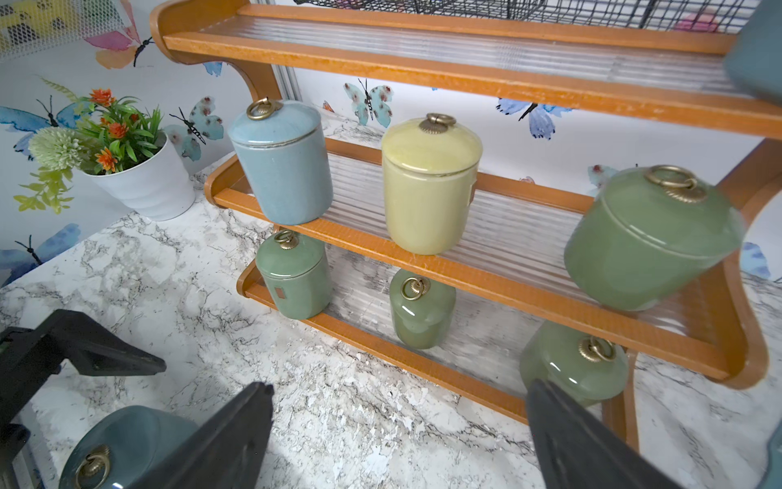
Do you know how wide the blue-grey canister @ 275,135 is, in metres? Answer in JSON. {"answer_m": 0.074}
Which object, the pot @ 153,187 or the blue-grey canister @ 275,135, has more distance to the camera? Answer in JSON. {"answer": "pot"}
